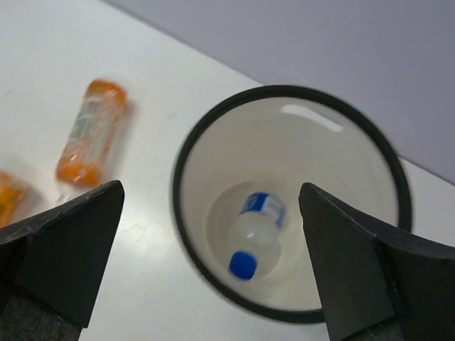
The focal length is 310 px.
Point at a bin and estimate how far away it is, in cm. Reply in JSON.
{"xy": [180, 198], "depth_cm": 24.4}
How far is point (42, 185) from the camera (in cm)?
49.3
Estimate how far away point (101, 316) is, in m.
0.426
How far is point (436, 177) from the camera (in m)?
0.513
